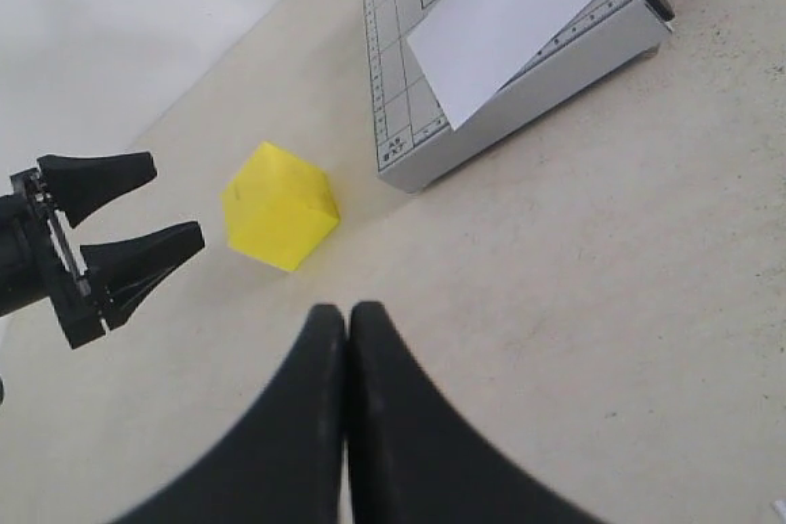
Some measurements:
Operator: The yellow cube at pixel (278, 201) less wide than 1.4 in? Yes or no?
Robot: No
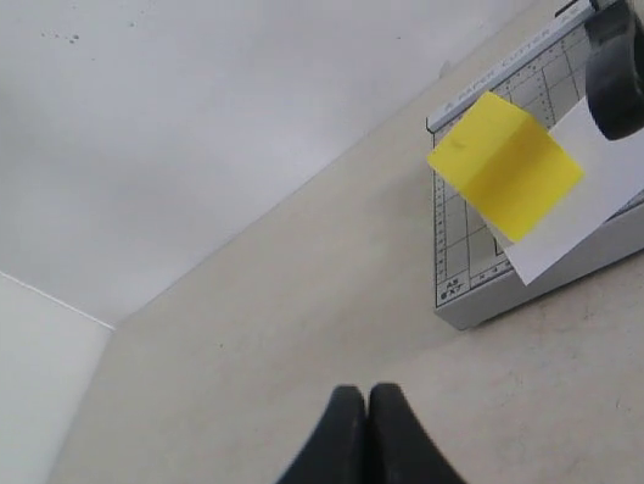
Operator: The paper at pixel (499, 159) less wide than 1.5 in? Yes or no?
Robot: No
